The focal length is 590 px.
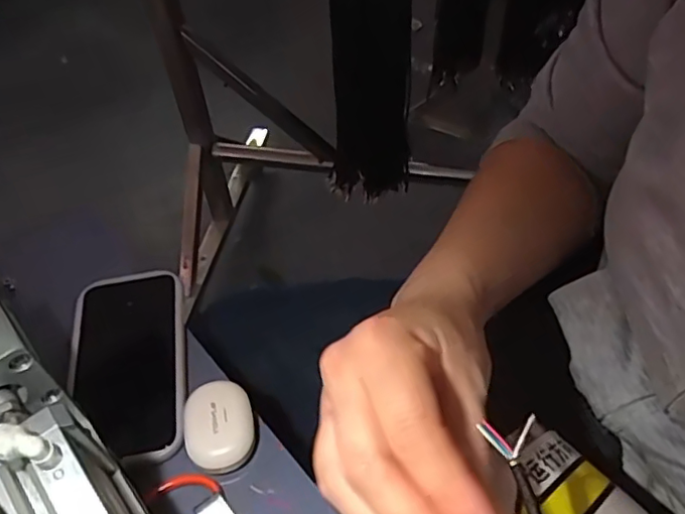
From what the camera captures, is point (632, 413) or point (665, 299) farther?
point (632, 413)

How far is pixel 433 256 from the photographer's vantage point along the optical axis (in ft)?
1.02

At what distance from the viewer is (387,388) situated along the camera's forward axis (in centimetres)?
19.9

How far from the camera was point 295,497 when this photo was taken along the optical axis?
1.224ft

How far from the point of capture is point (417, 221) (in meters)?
1.46

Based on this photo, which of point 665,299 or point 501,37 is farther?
point 501,37

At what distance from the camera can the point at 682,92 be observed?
23.3cm

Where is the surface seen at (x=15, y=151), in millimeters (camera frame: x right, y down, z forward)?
(-896, -289, 1624)

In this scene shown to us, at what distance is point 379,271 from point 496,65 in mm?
539

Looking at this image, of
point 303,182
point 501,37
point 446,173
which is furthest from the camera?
point 303,182

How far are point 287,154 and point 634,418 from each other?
91.8cm

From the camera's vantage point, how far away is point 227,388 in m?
0.40

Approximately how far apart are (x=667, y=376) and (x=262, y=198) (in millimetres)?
1181

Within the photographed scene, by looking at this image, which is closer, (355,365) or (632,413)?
(355,365)

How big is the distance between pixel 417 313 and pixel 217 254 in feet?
3.62

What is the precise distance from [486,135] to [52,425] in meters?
1.31

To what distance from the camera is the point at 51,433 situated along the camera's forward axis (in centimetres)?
23.0

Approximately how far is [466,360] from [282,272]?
117.6cm

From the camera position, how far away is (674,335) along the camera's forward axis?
240 mm

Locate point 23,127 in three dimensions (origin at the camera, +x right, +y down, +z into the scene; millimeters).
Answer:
(-942, -382, 1751)

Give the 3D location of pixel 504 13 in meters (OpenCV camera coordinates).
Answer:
(0.315, -0.473, 1.153)

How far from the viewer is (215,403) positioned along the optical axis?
38.9cm

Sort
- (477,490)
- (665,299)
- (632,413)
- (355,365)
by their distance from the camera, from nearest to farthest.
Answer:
(477,490) < (355,365) < (665,299) < (632,413)
